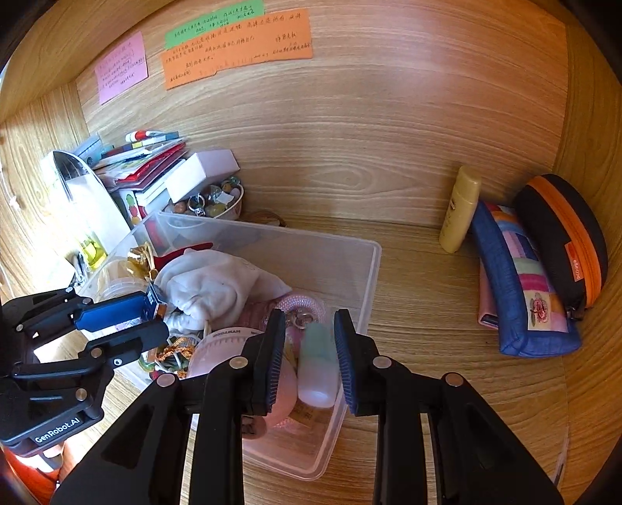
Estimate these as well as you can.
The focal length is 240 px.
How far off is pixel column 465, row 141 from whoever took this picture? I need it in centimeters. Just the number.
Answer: 20.5
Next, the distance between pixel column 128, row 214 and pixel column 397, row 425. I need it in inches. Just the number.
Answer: 14.0
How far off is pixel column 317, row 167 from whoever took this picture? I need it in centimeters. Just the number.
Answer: 28.2
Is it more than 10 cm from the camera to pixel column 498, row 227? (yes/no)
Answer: Yes.
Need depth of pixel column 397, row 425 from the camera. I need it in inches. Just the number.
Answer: 1.9
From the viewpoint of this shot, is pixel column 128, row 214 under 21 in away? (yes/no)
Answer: Yes.
